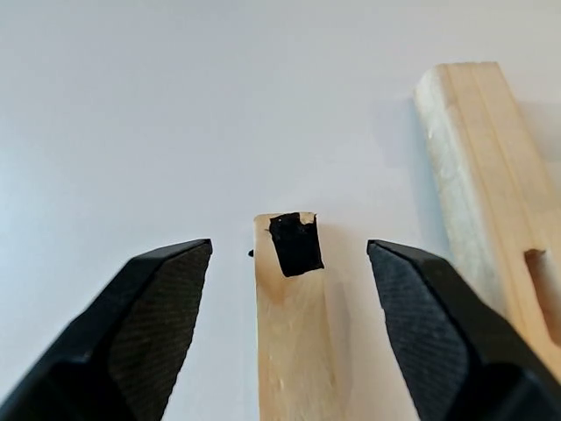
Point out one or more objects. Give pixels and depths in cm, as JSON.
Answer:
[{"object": "short crossbar", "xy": [293, 351], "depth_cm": 9.6}]

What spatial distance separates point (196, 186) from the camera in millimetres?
135

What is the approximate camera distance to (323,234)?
4.98 inches

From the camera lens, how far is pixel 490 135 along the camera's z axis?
0.117m

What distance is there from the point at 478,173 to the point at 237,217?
106 mm

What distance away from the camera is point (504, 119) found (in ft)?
0.394

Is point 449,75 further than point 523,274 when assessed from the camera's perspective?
Yes

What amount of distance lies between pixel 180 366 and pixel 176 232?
0.214 feet

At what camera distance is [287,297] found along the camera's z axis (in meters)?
0.102

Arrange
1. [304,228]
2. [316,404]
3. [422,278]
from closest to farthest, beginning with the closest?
1. [422,278]
2. [316,404]
3. [304,228]

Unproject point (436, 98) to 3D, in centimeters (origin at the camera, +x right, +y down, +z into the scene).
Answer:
(7.4, -6.5, 13.1)

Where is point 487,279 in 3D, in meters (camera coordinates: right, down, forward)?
(0.076, 0.019, 0.101)

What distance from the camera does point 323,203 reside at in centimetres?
13.2

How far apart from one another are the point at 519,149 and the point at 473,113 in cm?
2.5

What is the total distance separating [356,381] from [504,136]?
123 mm

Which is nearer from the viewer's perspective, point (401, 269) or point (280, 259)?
point (401, 269)

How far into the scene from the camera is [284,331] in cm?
9.8

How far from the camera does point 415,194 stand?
0.139 metres
